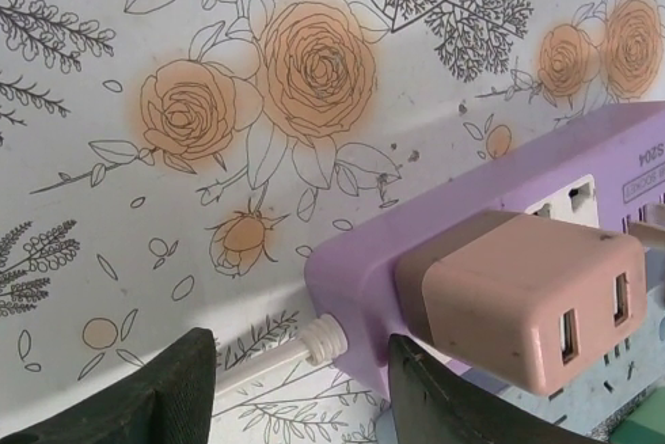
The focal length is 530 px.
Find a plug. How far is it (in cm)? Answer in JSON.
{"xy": [521, 295], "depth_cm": 11.0}
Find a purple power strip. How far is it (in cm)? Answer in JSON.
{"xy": [639, 148], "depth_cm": 18.4}
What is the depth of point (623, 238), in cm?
11.8
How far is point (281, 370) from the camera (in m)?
0.174
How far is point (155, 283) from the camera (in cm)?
15.0
